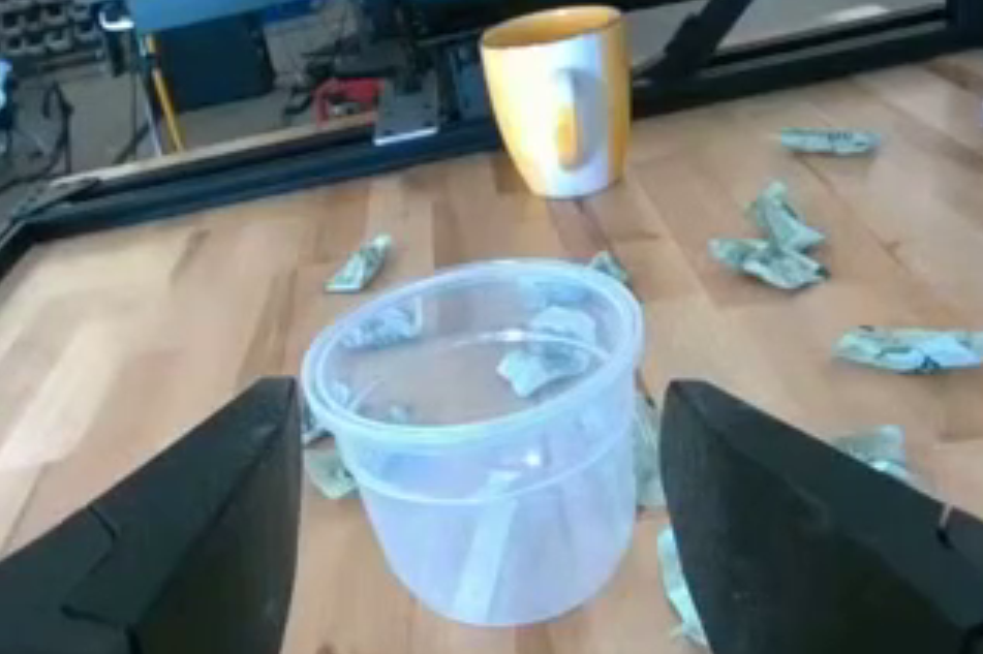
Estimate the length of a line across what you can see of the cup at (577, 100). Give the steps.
Actual size ≈ 6.4 cm
Edge pixels: (497, 114), (628, 92)
Size in pixels = √((628 - 497)² + (114 - 92)²) = 133 px
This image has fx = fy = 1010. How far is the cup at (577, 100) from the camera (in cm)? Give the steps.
Depth = focal length × actual size / size in pixels = 1010 × 6.4 / 133 = 48.6 cm
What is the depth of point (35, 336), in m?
0.463
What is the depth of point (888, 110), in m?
0.475
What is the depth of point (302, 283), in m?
0.454
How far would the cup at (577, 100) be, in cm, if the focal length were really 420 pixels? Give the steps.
Depth = focal length × actual size / size in pixels = 420 × 6.4 / 133 = 20.2 cm
